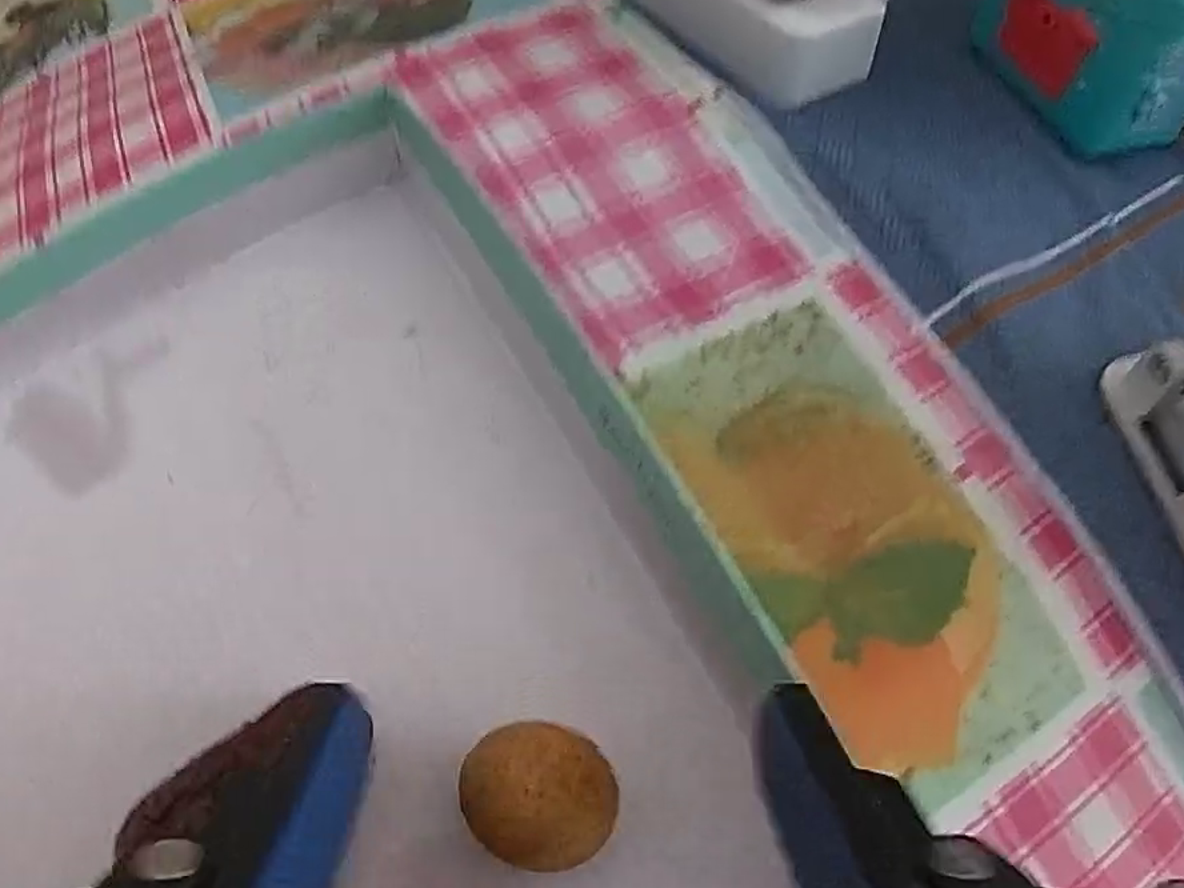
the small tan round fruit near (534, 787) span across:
3 centimeters
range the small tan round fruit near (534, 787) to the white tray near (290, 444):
9 centimeters
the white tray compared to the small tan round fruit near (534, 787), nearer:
the small tan round fruit
